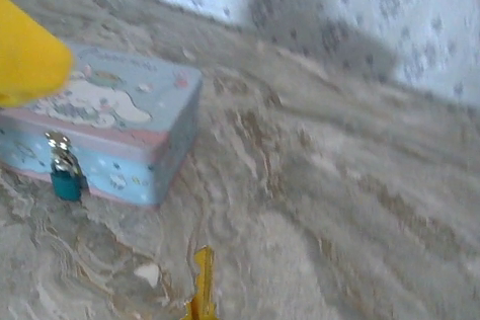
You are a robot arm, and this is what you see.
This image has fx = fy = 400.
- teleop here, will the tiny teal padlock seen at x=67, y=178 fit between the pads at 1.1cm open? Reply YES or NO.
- NO.
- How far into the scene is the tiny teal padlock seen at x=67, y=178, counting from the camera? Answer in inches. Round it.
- 14in.
